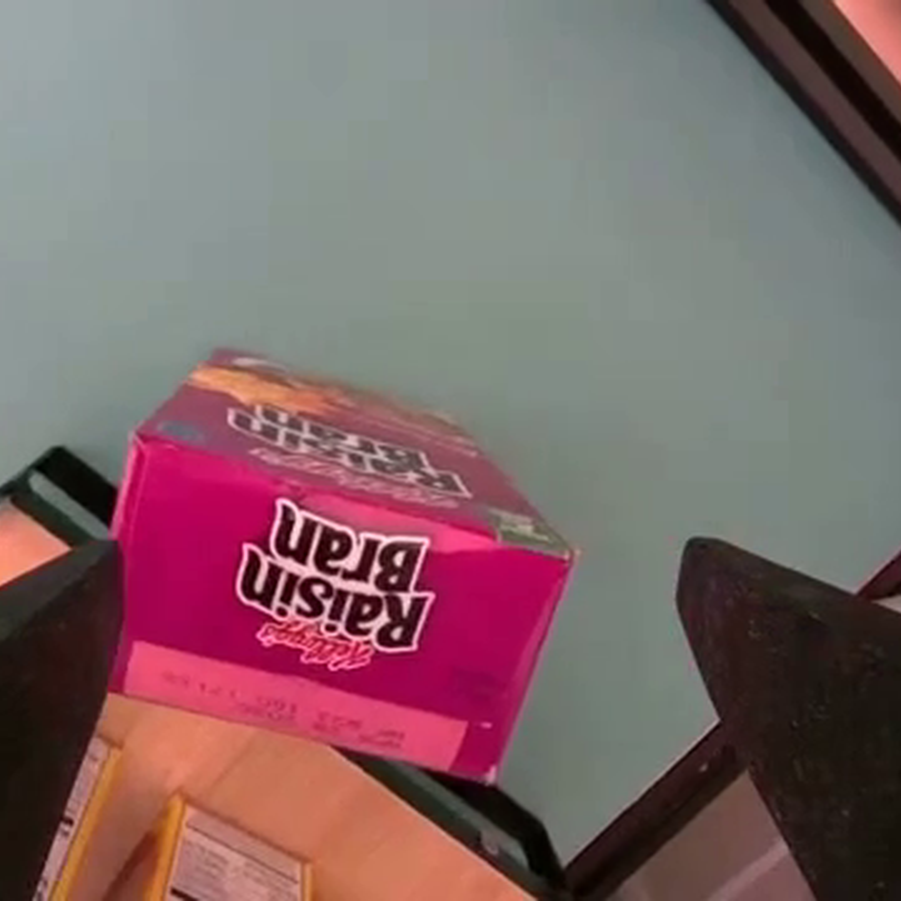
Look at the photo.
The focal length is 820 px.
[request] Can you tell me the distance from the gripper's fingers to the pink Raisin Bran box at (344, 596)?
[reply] 0.9 inches
